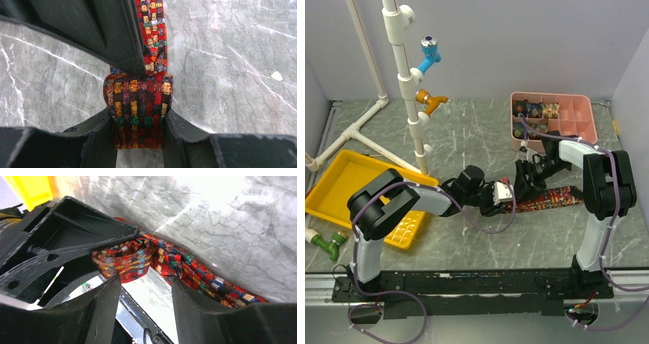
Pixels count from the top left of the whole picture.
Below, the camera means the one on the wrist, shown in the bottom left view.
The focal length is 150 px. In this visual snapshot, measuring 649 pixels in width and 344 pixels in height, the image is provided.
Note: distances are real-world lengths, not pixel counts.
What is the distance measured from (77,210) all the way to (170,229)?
0.328ft

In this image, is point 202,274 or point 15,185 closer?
point 202,274

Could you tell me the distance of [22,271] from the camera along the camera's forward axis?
0.12m

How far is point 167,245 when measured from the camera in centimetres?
14.3

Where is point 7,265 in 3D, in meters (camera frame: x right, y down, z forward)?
(-0.110, 0.005, 0.115)

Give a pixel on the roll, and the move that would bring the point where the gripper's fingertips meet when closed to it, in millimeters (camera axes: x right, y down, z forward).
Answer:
(122, 260), offset (-20, -18, -10)

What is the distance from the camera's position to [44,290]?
164 millimetres

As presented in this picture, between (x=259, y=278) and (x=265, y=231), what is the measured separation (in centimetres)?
3.4

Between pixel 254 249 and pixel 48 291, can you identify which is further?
pixel 48 291

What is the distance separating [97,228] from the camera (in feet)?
0.50

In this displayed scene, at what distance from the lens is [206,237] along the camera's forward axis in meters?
0.11

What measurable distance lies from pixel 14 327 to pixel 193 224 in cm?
11.0

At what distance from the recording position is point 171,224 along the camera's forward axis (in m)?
0.13

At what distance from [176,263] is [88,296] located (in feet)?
0.27

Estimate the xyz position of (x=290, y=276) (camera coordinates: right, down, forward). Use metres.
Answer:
(0.079, 0.009, 0.085)

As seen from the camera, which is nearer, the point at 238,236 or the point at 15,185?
the point at 238,236

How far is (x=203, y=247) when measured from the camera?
120 mm

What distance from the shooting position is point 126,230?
153mm

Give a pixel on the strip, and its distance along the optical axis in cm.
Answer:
[206,280], 12.8 cm
